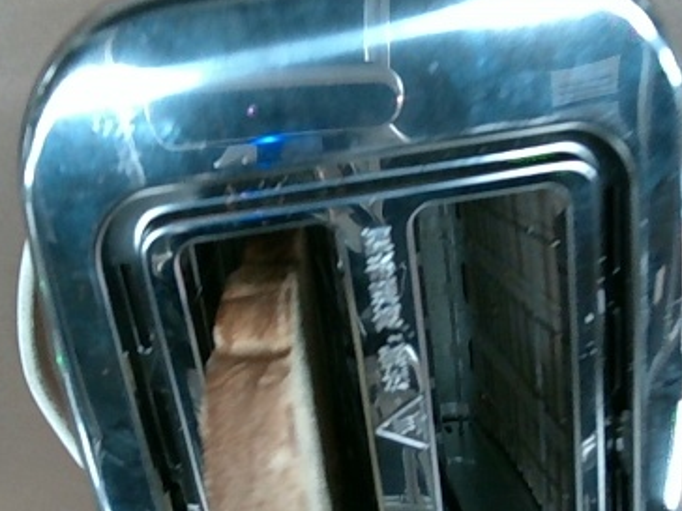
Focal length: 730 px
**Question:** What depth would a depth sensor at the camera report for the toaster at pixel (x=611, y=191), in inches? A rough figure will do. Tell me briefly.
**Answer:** The camera is 6 inches from the toaster at pixel (x=611, y=191).

